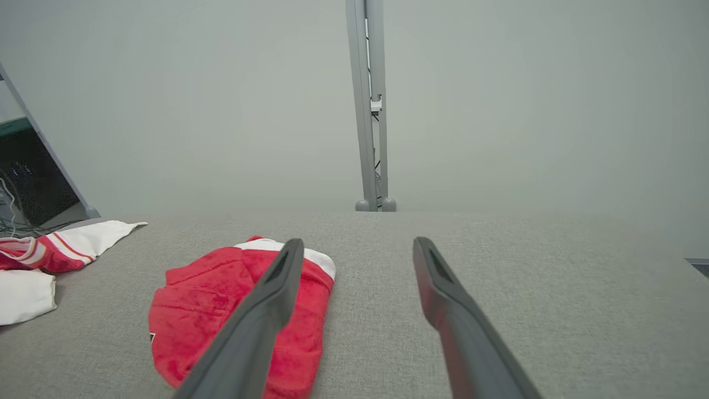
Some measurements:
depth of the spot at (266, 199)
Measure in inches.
About 31.3 in
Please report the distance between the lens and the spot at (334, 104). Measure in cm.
About 63.5 cm
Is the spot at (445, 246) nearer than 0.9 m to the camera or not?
Yep
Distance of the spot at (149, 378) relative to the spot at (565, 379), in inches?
About 13.3 in
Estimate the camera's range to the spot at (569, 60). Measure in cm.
About 51.8 cm
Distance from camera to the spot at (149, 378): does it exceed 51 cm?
Nope
